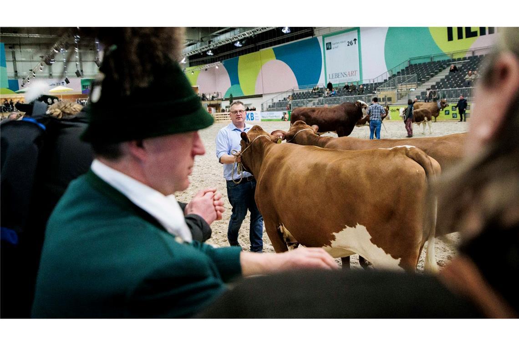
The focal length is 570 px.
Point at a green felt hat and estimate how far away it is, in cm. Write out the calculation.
Pixel: (144, 108)
Opposite edges: (88, 114), (200, 100)
Span in pixels = √((200 − 88)² + (114 − 100)²) = 113 px
Physical span ≈ 27.7 cm
Distance = focal length × physical span / span in pixels = 570 × 27.7 / 113 = 139.7 cm
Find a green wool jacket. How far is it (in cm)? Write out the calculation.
Pixel: (122, 261)
Opposite edges: (44, 245), (239, 275)
Span in pixels = √((239 − 44)² + (275 − 245)²) = 197 px
Physical span ≈ 46.8 cm
Distance = focal length × physical span / span in pixels = 570 × 46.8 / 197 = 135.4 cm
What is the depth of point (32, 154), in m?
1.572
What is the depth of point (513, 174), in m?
1.243
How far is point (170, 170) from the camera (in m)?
1.437
